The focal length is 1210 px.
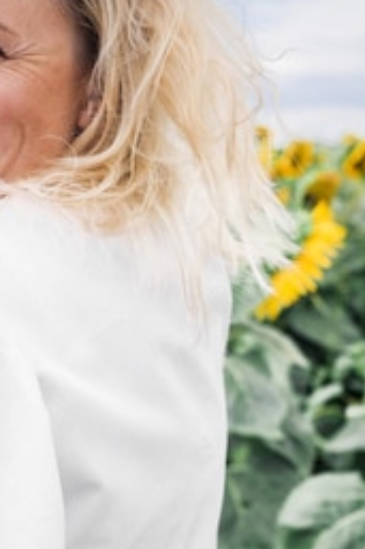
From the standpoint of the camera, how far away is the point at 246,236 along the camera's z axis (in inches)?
53.4

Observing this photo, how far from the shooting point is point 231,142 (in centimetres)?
133

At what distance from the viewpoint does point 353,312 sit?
5.08 meters

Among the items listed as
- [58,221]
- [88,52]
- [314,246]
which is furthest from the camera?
[314,246]

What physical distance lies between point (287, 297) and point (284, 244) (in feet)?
6.20

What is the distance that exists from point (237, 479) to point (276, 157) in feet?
8.03

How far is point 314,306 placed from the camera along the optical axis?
426cm

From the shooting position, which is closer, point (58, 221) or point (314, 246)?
point (58, 221)

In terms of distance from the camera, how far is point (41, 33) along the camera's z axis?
3.82ft

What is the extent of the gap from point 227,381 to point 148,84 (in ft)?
5.45

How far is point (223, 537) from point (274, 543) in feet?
0.39

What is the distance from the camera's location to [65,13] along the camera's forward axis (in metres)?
1.18

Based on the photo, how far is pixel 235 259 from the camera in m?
1.35

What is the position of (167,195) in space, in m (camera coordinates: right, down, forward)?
(-0.01, -0.08, 1.20)

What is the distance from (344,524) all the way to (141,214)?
4.14 ft

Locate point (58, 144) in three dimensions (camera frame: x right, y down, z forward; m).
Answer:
(-0.12, -0.13, 1.20)

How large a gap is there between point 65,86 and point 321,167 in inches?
155

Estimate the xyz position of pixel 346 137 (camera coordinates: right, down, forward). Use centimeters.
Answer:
(85, -71, 633)

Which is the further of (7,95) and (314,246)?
(314,246)

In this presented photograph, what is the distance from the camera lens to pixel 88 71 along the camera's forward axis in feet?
4.01

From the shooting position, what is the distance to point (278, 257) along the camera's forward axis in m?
1.40

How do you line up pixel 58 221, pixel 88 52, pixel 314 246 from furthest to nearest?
1. pixel 314 246
2. pixel 88 52
3. pixel 58 221

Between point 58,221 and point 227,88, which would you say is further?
point 227,88
